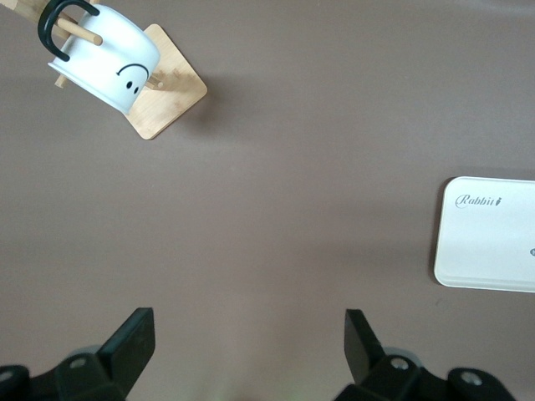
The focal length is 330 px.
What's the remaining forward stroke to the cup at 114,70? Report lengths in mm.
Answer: Looks like 198 mm.
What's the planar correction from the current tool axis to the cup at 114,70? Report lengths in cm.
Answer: It's 15.8 cm to the left and 18.9 cm up.
